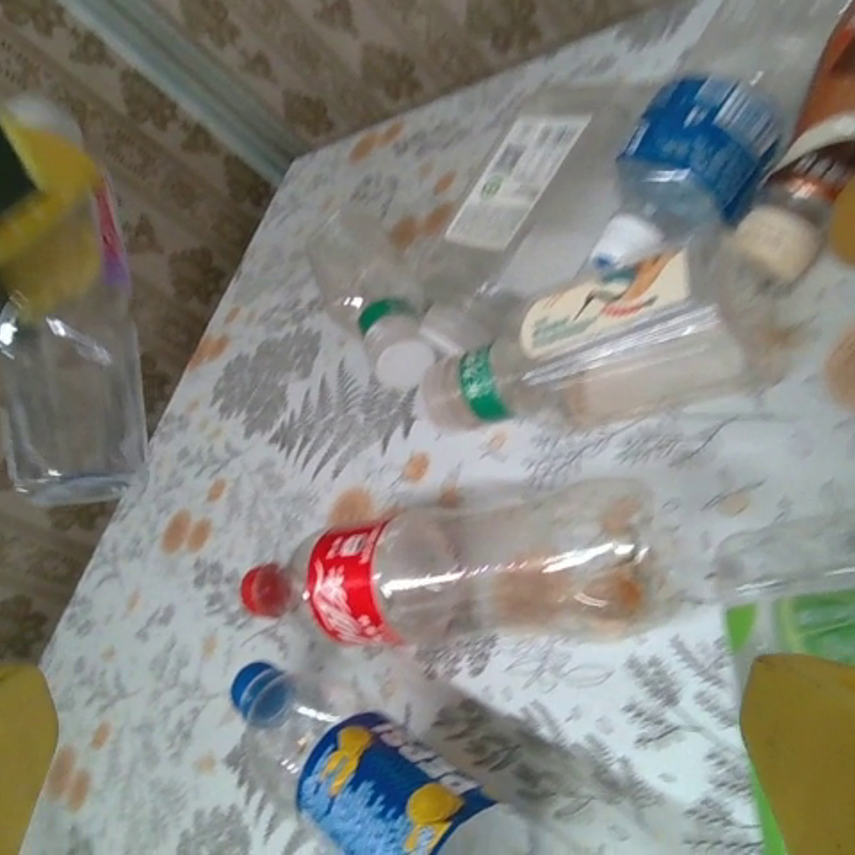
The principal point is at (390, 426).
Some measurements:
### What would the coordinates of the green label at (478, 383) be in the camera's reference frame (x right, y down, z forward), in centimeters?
4.3, -2.1, 34.2

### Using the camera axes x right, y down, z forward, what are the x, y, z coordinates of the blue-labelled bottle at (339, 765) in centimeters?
-2.0, 13.6, 27.8

